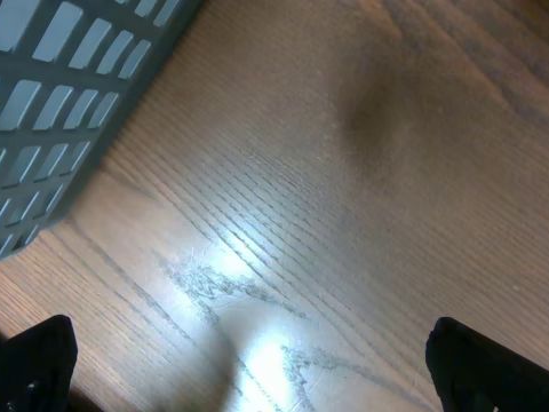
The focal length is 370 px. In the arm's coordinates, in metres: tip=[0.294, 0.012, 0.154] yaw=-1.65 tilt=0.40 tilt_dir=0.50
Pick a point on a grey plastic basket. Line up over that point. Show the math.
Grey plastic basket: at (15, 76)
Where the gripper would land: (302, 226)
Error right in the image ≈ -0.102 m
Error up in the image ≈ 0.077 m
Image right, in the arm's axes = (cos(yaw), sin(yaw)) = (cos(-1.65), sin(-1.65)) = (-0.079, -0.997)
Image up, in the arm's axes = (-sin(yaw), cos(yaw)) = (0.997, -0.079)
Move = error right · image right + error up · image up = -0.102 · (-0.079, -0.997) + 0.077 · (0.997, -0.079) = (0.085, 0.096) m
Target = tip + move = (0.294, 0.012) + (0.085, 0.096) = (0.379, 0.108) m
Length of the move = √(0.085² + 0.096²) = 0.128 m
Lined up to begin with (within 0.02 m)? 0.128 ≥ 0.02, so no
